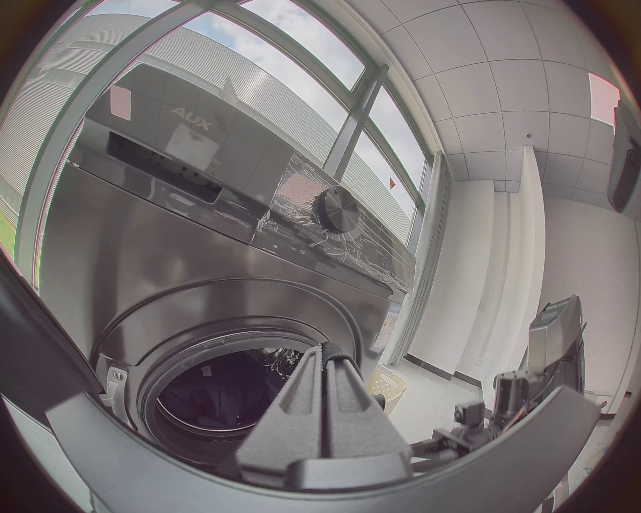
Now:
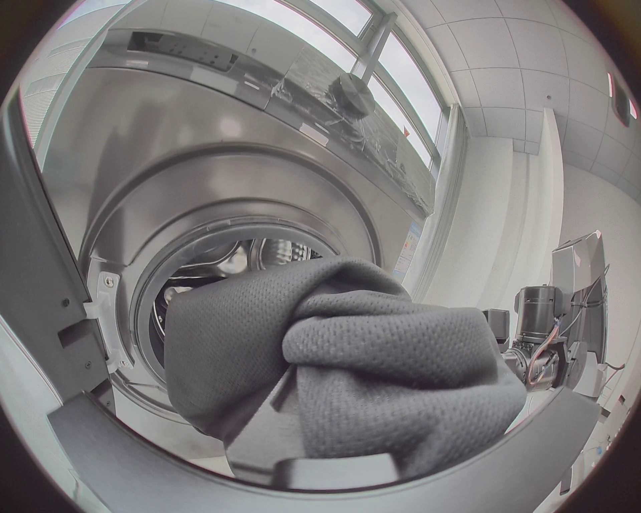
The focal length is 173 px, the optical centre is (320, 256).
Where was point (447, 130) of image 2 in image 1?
[431, 178]
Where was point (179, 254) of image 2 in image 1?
[180, 364]
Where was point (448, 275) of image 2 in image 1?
[436, 319]
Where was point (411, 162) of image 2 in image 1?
[391, 253]
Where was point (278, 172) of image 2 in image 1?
[265, 293]
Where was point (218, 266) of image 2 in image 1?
hidden
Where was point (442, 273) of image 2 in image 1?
[430, 317]
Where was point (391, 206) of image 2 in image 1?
[370, 298]
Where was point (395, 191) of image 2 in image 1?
[375, 285]
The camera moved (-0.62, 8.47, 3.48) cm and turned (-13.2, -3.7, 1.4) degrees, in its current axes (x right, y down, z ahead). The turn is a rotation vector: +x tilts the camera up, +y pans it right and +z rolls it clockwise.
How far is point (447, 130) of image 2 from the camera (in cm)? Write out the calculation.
Match in image 1: (431, 178)
Lens distortion: too large to triangulate
Depth by eye ≈ 152.0 cm
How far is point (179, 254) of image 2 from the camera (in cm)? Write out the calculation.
Match in image 1: (180, 364)
Lens distortion: too large to triangulate
Depth by eye ≈ 13.2 cm
